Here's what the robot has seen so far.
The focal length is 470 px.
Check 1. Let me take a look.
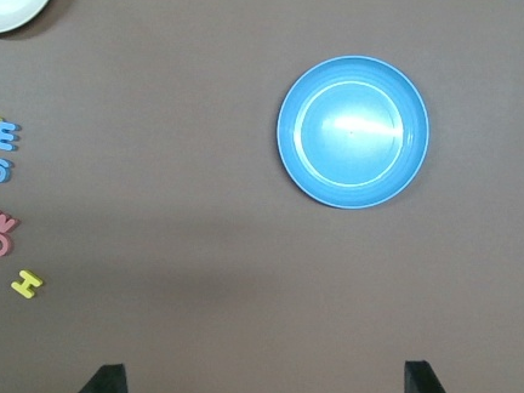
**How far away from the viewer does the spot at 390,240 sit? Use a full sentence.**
The spot at 390,240 appears at a camera distance of 0.634 m.

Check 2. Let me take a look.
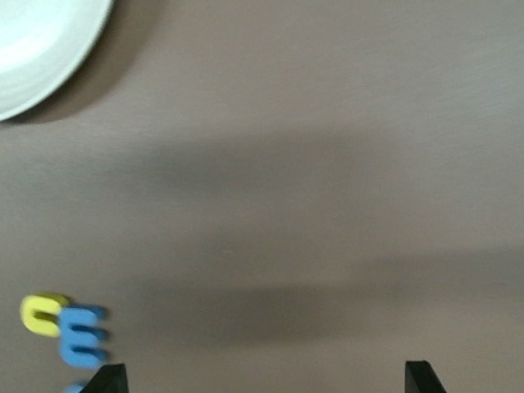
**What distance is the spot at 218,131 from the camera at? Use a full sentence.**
The estimated depth of the spot at 218,131 from the camera is 0.257 m.

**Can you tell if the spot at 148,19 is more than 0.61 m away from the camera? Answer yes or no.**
no

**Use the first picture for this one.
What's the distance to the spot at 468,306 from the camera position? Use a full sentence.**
Looking through the camera, the spot at 468,306 is about 0.633 m away.

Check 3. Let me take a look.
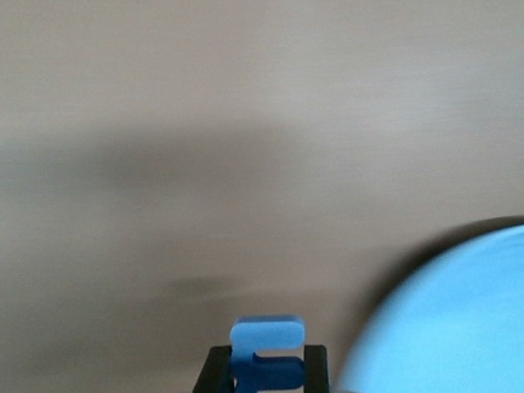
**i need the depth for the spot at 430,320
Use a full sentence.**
In this image, the depth of the spot at 430,320 is roughly 0.224 m.

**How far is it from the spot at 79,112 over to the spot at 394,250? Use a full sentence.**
The spot at 79,112 and the spot at 394,250 are 0.165 m apart.

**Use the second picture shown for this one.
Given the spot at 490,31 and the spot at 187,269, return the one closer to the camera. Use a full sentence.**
From the camera's viewpoint, the closer of the spot at 490,31 and the spot at 187,269 is the spot at 490,31.

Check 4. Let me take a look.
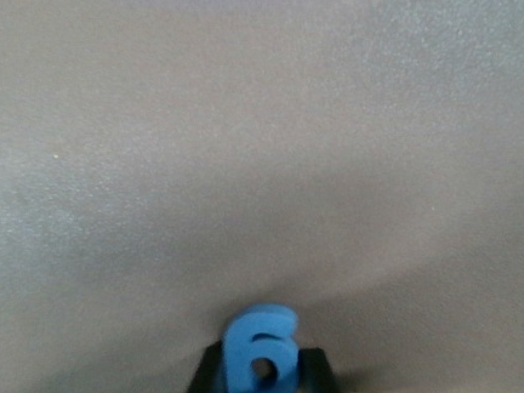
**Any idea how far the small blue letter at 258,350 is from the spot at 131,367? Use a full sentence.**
As the crow flies, the small blue letter at 258,350 to the spot at 131,367 is 0.049 m.

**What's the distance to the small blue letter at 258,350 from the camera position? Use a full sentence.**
The small blue letter at 258,350 sits 0.147 m from the camera.

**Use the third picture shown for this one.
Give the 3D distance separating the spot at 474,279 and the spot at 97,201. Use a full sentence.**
Going straight from the spot at 474,279 to the spot at 97,201 covers 0.186 m.

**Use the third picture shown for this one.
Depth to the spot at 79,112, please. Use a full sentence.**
The z-distance from the camera to the spot at 79,112 is 0.226 m.

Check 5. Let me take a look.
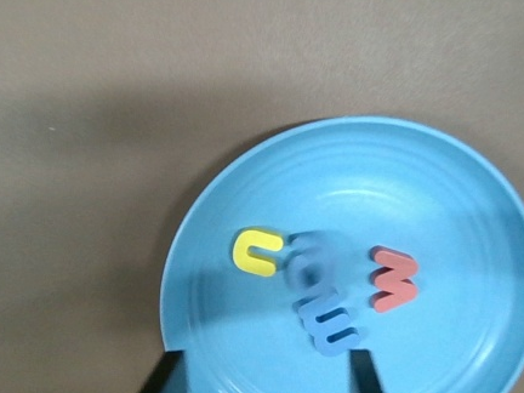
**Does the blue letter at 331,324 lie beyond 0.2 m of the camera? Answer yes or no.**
yes

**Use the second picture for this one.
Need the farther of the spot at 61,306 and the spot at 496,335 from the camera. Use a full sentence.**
Of the spot at 61,306 and the spot at 496,335, the one sitting further away is the spot at 61,306.

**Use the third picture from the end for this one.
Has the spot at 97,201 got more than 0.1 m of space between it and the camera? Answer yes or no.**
yes

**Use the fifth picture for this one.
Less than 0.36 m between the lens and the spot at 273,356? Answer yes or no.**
yes

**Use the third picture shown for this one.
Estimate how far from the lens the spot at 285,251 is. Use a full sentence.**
As far as I can tell, the spot at 285,251 is 0.231 m from the camera.

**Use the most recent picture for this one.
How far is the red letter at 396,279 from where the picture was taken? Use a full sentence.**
The red letter at 396,279 has a depth from the camera of 0.247 m.

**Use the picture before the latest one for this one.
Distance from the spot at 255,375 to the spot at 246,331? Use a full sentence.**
The segment joining the spot at 246,331 and the spot at 255,375 has a length of 0.018 m.

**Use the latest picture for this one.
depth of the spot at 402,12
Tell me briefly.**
The spot at 402,12 is at a depth of 0.229 m.

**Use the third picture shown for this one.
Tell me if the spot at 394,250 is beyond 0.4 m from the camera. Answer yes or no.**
no

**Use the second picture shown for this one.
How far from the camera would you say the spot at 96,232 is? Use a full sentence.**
From where the picture was taken, the spot at 96,232 is about 0.282 m away.

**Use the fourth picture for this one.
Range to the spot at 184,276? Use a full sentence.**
The spot at 184,276 lies at roughly 0.158 m from the camera.

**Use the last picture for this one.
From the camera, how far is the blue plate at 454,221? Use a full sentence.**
From where the picture was taken, the blue plate at 454,221 is about 0.243 m away.

